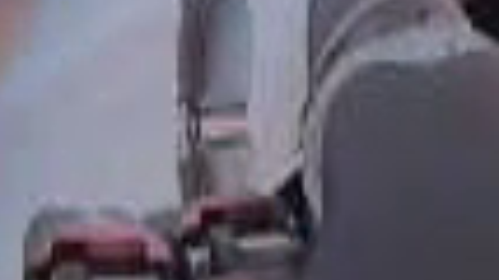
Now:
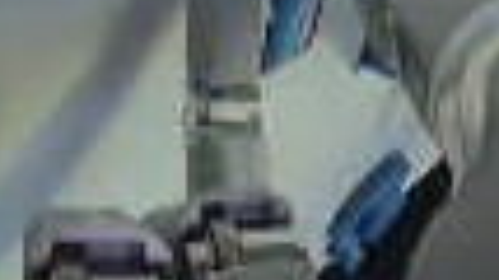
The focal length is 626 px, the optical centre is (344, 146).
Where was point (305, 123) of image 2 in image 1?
out of view
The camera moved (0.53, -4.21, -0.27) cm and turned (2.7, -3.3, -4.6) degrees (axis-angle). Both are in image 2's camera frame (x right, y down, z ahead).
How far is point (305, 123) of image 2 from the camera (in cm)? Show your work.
In image 1: out of view, so can't triangulate
Depth by eye ≈ 25.0 cm
